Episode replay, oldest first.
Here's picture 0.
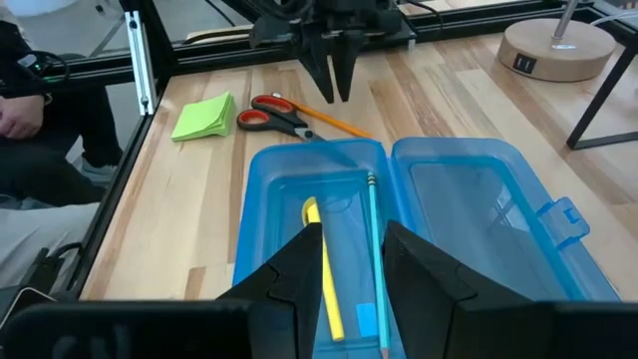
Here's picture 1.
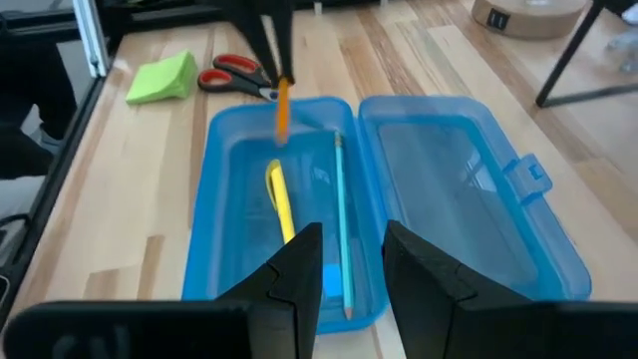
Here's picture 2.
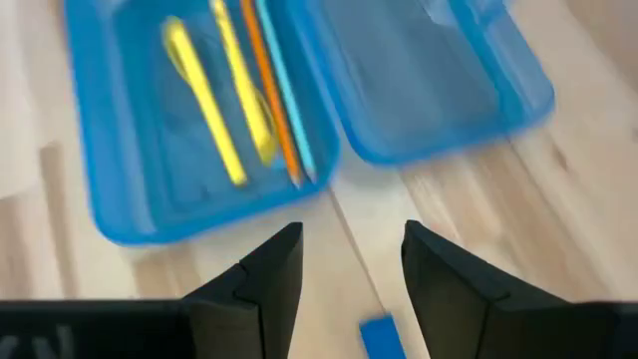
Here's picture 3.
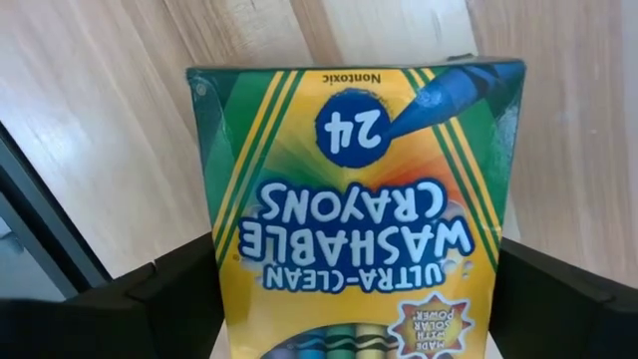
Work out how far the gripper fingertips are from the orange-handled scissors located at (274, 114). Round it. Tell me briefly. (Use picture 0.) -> It measures 35 cm.
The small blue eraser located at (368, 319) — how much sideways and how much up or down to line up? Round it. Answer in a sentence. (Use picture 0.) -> 2 cm to the right and 13 cm down should do it.
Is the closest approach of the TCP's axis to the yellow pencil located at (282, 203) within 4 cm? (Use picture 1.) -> no
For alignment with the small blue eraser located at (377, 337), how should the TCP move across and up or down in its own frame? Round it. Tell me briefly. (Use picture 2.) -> Translate 2 cm to the right and 9 cm down.
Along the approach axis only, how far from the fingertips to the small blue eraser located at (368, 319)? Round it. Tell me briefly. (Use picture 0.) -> About 10 cm.
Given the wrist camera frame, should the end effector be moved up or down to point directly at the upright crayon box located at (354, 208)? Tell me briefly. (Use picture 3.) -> Nudge it up.
